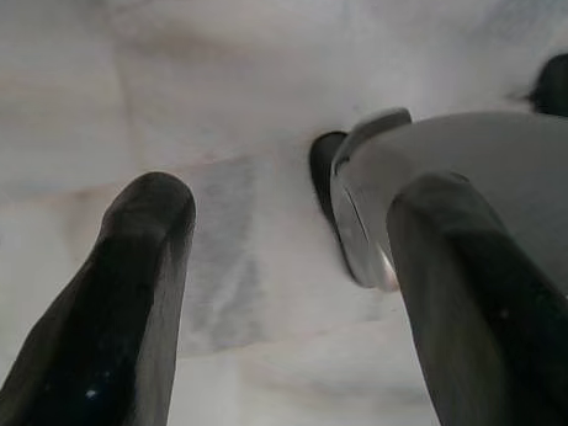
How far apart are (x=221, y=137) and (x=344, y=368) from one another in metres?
0.330

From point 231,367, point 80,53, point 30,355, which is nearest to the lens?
point 30,355

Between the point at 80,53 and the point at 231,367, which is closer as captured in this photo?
the point at 80,53

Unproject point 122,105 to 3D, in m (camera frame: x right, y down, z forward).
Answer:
(-0.187, -0.125, 0.561)

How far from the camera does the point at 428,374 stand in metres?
0.090

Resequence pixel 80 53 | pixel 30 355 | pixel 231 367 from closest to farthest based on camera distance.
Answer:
pixel 30 355
pixel 80 53
pixel 231 367

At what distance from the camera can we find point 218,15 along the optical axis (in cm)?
54.1

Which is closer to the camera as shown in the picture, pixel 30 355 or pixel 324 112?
pixel 30 355

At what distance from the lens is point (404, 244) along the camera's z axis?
9.7 centimetres

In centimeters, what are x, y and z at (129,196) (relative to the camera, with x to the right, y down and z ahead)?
(-2.9, -0.3, 9.0)

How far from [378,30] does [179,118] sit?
0.811 feet

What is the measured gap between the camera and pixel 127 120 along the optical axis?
56.5 cm

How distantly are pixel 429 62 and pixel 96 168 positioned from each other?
40.4cm

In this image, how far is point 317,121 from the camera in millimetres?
572

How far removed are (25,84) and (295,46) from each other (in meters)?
0.315

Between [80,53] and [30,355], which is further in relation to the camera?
[80,53]

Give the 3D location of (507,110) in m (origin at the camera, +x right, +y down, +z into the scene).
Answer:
(0.255, -0.119, 0.578)

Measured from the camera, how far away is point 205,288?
24.21 inches

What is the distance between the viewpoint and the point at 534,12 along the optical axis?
556 millimetres

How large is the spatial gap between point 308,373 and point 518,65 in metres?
0.446

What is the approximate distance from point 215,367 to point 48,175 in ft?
1.034

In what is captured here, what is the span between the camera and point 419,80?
566mm

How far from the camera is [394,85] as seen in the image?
0.565m
